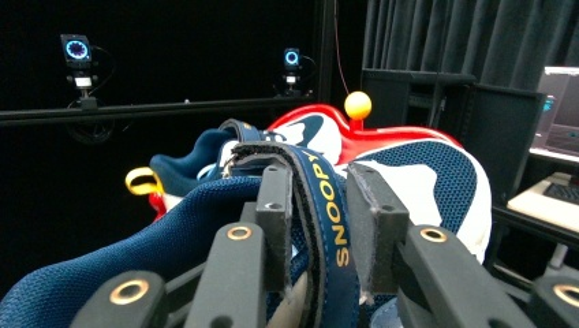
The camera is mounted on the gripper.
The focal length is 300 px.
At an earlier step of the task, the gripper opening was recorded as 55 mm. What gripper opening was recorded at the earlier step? The recorded gripper opening was 55 mm.
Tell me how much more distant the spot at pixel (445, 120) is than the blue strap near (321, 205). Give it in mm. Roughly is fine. approx. 1588 millimeters
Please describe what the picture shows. The picture shows a dark gripper holding the strap of a blue, white and red shoe, with two cameras bearing glowing blue rings mounted in the background.
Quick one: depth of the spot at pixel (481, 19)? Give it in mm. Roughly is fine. approx. 1713 millimeters
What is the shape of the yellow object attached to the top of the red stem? Round, like a ball.
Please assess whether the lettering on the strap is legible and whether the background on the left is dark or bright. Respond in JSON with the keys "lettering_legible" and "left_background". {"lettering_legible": true, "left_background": "dark"}
